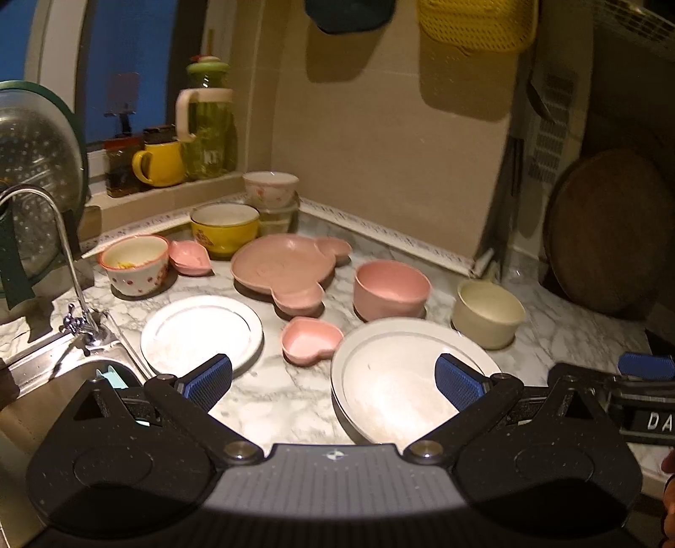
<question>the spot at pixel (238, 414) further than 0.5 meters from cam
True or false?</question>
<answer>false</answer>
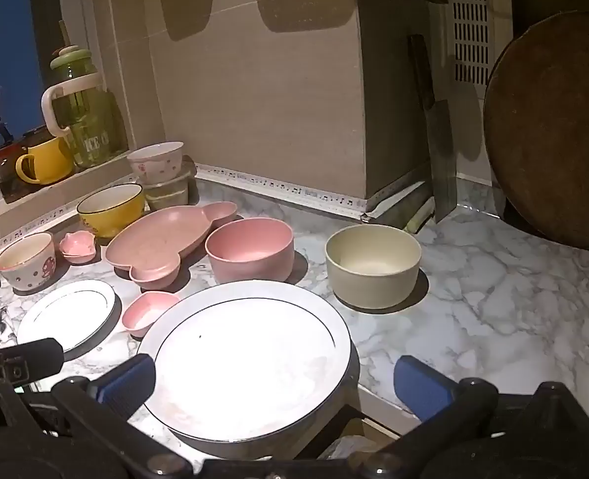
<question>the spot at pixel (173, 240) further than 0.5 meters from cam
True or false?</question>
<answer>true</answer>
